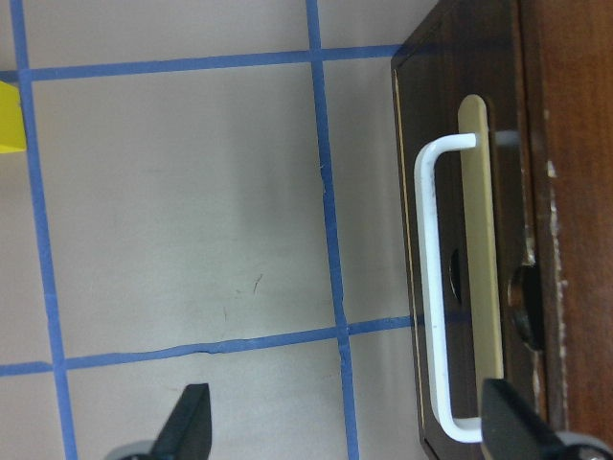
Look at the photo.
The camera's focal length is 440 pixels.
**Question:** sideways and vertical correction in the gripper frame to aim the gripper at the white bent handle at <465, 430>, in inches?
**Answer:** Shift 2.8 in to the right and 2.3 in down.

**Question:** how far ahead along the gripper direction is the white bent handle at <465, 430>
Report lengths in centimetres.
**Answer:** About 7.3 cm.

